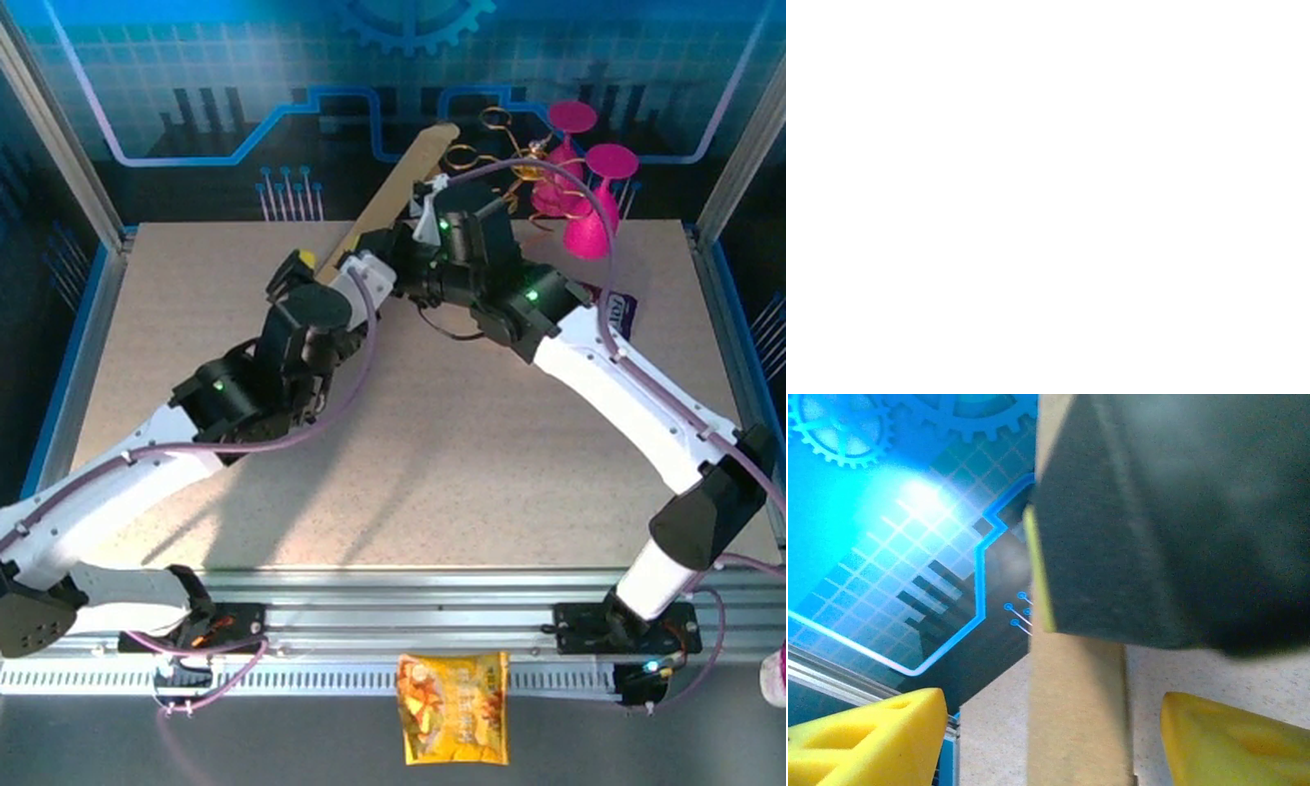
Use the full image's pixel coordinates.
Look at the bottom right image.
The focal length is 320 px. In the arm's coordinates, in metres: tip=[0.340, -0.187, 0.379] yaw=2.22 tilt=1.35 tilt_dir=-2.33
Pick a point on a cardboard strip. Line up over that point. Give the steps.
Cardboard strip: pixel (1077, 714)
Spot straight below the gripper: (1063, 712)
Gap right in the picture ≈ 0.004 m
Gap up in the picture ≈ -0.001 m
Picture right, in the arm's axes = (cos(yaw), sin(yaw)) = (cos(2.22), sin(2.22)) = (-0.605, 0.797)
Picture up, in the arm's axes = (-sin(yaw), cos(yaw)) = (-0.797, -0.605)
Move = gap right * picture right + gap up * picture up = 0.004 * (-0.605, 0.797) + (-0.001) * (-0.797, -0.605) = (-0.002, 0.004) m
Target = tip + move = (0.340, -0.187) + (-0.002, 0.004) = (0.338, -0.183) m
Distance to move = sqrt((-0.002)^2 + 0.004^2) = 0.004 m
Lined up already (within 0.02 m)? 0.004 < 0.02, so yes
